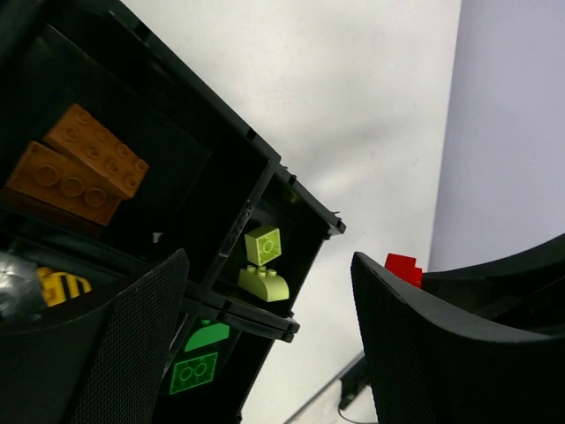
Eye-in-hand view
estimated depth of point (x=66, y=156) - 21.5 cm.
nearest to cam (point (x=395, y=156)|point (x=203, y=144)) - Point (x=203, y=144).
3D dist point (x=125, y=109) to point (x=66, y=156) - 5.6 cm.
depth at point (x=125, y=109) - 24.8 cm.
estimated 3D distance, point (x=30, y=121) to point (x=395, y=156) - 48.8 cm.
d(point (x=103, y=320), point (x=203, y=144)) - 23.1 cm.
